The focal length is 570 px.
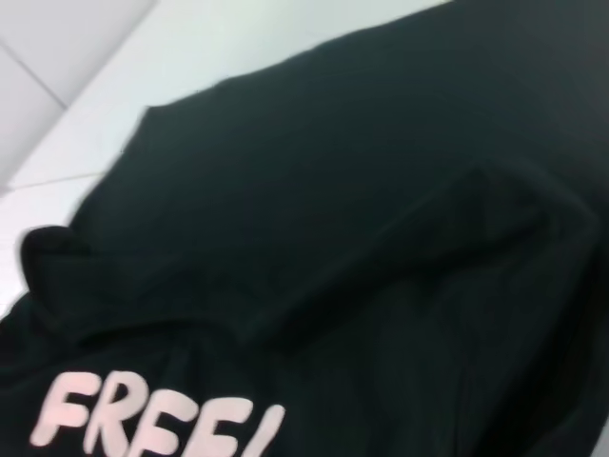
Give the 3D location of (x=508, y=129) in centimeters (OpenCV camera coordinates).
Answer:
(12.2, -6.1, 35.5)

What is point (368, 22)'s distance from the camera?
57.9 centimetres

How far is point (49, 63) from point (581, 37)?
2.705ft

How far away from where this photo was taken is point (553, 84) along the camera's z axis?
36.5 cm

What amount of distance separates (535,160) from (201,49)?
58.4 cm

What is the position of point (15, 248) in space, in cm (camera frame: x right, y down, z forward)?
(-33.8, 2.0, 66.9)

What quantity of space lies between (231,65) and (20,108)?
41.1 centimetres

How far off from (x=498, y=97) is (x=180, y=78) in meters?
0.50

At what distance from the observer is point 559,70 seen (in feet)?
1.22

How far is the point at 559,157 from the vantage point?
32.3 cm

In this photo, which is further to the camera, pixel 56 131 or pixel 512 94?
pixel 56 131

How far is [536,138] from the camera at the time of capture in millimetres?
340

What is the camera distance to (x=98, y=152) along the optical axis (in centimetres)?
73.9

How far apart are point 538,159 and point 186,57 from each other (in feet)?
1.97

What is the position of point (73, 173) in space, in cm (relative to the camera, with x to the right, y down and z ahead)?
(-29.8, -7.1, 73.4)

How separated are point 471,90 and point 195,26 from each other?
60.9cm

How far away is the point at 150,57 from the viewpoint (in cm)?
90.3

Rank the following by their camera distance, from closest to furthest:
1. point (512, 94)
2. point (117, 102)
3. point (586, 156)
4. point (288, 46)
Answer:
point (586, 156) < point (512, 94) < point (288, 46) < point (117, 102)

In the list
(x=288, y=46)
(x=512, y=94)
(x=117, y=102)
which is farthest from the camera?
(x=117, y=102)

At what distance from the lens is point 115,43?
3.370 ft

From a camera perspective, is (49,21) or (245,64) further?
(49,21)

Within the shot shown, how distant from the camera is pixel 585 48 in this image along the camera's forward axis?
14.74 inches
